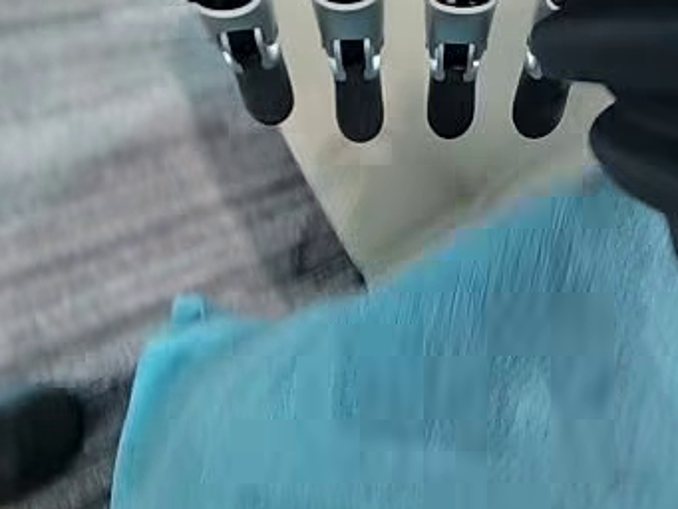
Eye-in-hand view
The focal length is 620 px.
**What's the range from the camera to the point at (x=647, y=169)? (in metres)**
0.065

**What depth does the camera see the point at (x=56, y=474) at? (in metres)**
0.445

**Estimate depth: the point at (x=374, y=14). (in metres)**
0.156

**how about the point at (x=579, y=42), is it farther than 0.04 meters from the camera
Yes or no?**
yes

